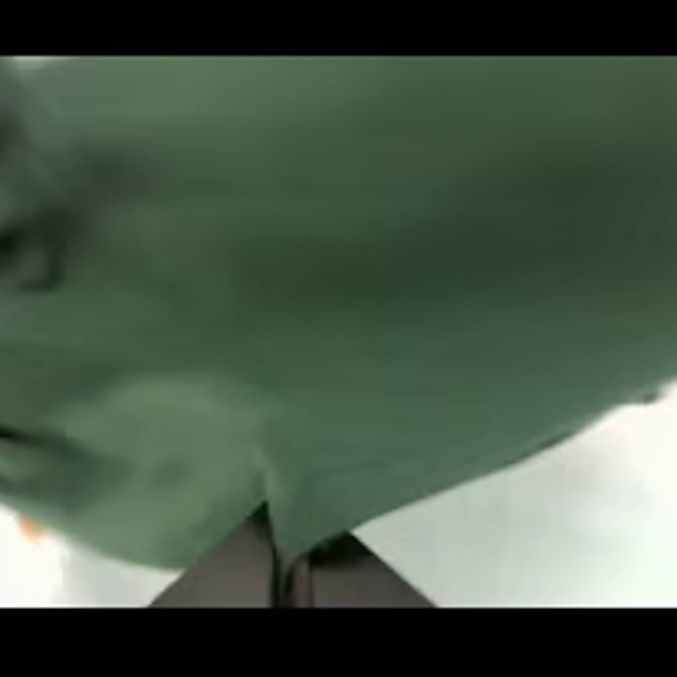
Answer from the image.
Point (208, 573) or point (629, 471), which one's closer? Point (208, 573) is nearer.
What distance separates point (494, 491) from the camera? Roughly 36.1 cm.
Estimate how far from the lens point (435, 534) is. Point (435, 534) sits about 38.0 cm away.
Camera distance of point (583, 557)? Approximately 33.9 cm.
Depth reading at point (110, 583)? About 54.3 cm from the camera.
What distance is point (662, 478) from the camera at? Around 31.4 cm.
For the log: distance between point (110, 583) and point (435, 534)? Around 28.5 cm.
